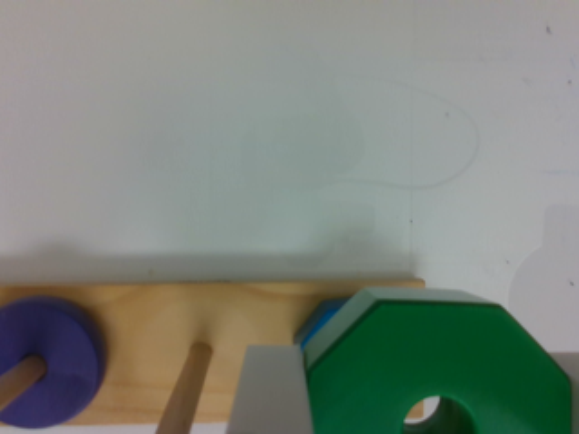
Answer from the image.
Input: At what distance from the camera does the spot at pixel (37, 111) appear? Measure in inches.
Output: 13.4 in
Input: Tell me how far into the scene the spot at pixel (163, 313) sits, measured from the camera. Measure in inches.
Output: 13.2 in
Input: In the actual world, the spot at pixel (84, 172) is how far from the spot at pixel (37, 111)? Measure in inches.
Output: 1.8 in
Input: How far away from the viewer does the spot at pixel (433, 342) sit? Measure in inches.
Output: 4.2 in
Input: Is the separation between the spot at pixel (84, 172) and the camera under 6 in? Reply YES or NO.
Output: NO
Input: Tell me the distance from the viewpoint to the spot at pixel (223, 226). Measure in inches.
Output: 13.7 in
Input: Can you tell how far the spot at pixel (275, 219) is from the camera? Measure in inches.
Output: 13.8 in
